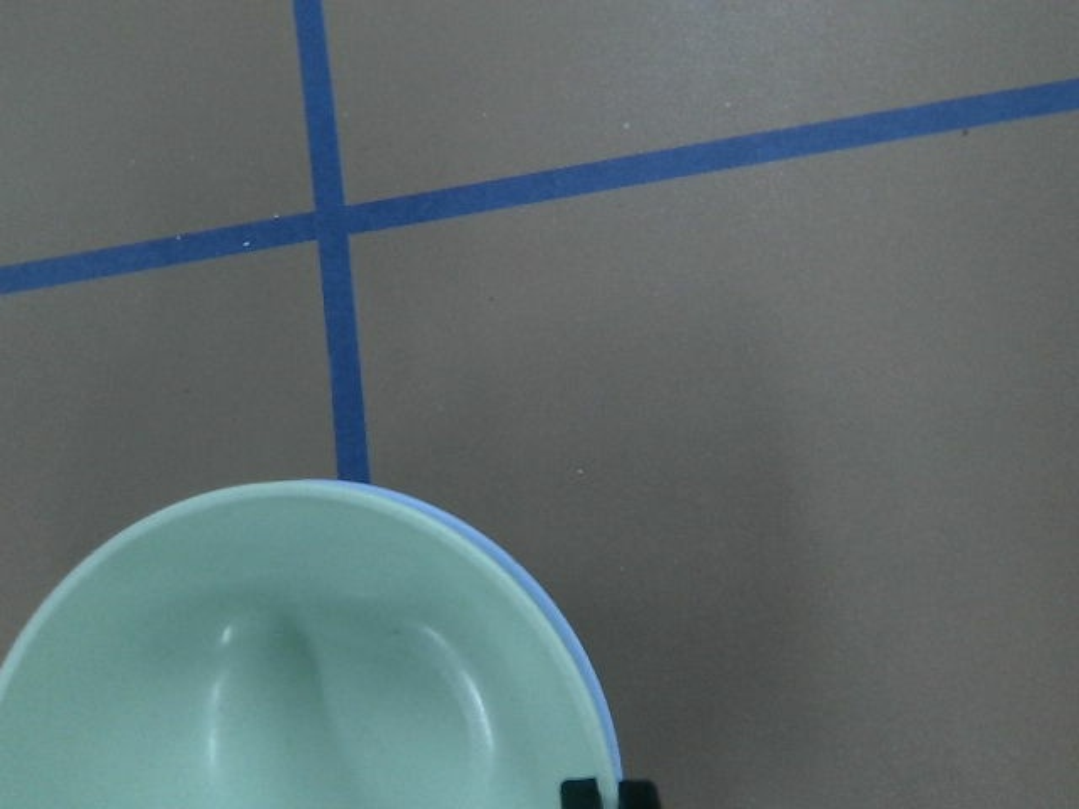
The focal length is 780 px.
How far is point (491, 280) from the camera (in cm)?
24.5
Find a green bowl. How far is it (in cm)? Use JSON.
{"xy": [300, 644], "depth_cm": 20.2}
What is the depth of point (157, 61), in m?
0.269
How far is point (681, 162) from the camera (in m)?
0.244
